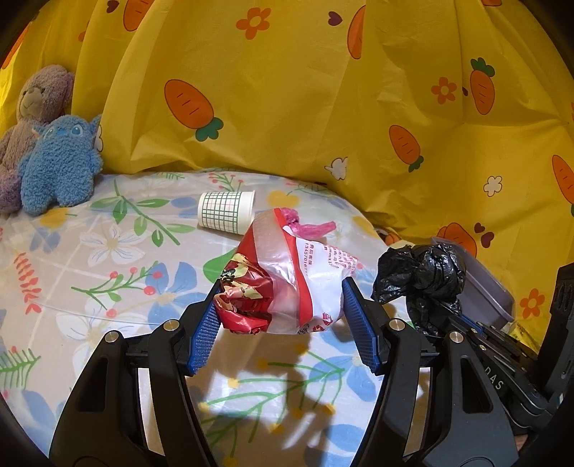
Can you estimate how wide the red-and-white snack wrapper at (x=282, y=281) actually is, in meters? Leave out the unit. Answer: 0.063
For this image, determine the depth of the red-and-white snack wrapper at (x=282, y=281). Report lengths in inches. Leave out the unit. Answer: 3.8
